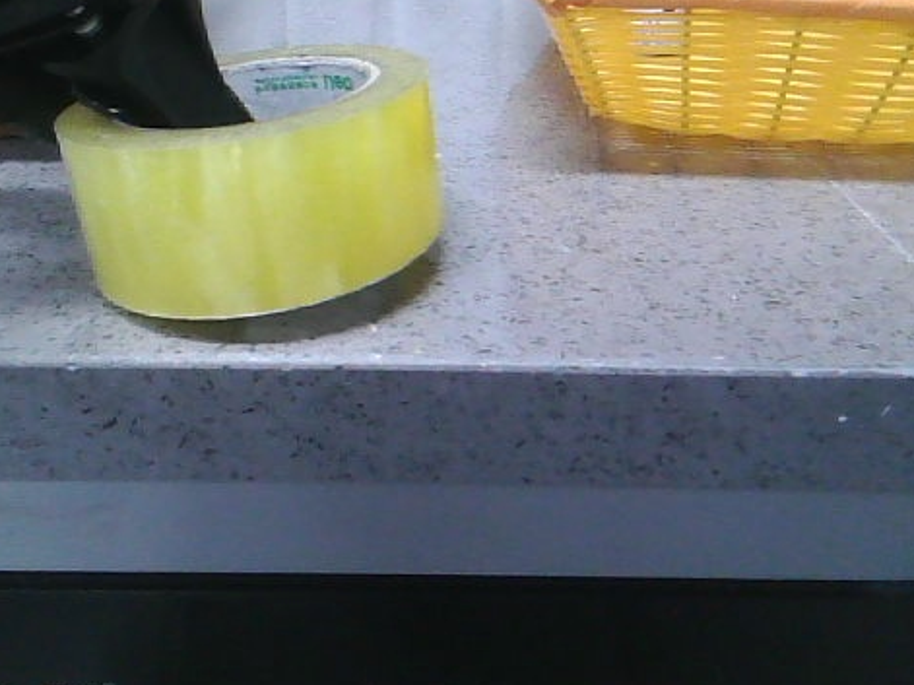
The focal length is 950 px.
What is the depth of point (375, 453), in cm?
26.2
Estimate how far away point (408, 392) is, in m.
0.254
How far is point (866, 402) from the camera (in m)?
0.251
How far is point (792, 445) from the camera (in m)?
0.257
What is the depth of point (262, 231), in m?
0.248
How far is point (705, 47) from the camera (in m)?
0.345
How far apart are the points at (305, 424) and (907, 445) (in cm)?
16.2
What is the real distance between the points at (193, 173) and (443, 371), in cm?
8.3
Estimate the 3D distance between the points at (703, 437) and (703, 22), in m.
0.154
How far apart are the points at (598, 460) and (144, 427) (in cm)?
12.4
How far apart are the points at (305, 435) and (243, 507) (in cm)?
5.1
